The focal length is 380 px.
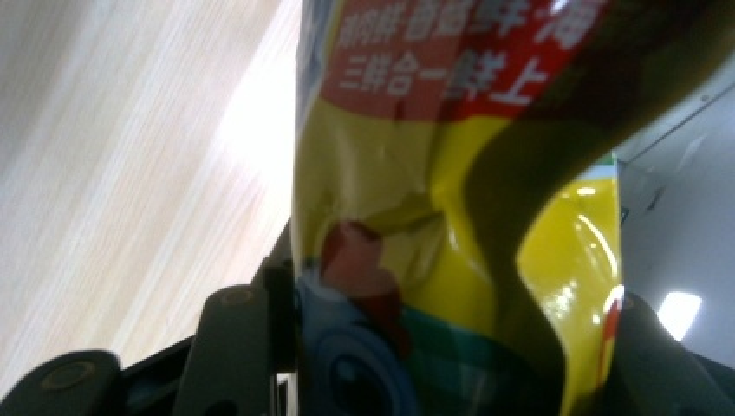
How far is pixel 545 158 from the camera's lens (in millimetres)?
52

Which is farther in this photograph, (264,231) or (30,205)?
(264,231)

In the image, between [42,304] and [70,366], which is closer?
[70,366]

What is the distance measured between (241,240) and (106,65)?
0.152 meters

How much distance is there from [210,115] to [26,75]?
0.088 meters

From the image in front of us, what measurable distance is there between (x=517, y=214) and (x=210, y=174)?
0.220 meters

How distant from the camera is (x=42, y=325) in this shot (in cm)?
18.9

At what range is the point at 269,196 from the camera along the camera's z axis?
0.291m

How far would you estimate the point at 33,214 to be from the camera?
6.37 inches

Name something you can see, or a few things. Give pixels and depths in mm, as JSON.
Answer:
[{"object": "bag", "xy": [451, 208], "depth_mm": 55}]

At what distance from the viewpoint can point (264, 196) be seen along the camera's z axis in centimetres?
28.5

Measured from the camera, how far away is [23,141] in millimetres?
146

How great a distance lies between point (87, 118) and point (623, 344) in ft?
0.664

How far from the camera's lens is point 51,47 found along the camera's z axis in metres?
0.140

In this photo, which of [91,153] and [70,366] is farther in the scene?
[91,153]

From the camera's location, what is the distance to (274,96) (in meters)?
0.258

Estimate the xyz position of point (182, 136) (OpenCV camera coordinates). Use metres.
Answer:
(-0.102, -0.040, 0.209)

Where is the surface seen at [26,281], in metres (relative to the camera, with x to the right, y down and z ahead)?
(-0.157, 0.034, 0.173)
